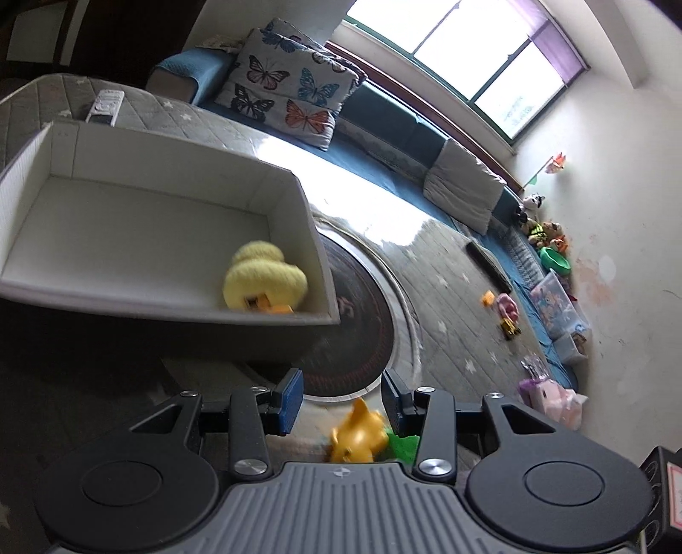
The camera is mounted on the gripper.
- How far off is the spot at pixel (180,329) from whoever took this picture (m)?
- roughly 0.17 m
- hey which is further back, the spot at pixel (509,269) or the spot at pixel (236,466)
- the spot at pixel (509,269)
- quick q: the spot at pixel (472,222) farther from cam than the spot at pixel (348,163)?
- yes
- What is the distance between the camera and the spot at pixel (209,383) (m)?
- roughly 0.22 m
- the camera and the spot at pixel (349,47) less than 3 m apart?
- yes
- How far apart are the spot at pixel (349,47) and the spot at pixel (236,466) in real space, point to point (m)?
- roughly 2.56 m
- Find the real distance, not the image one, between the spot at pixel (348,163) and the spot at pixel (209,383). Measure in m.
- roughly 1.50 m
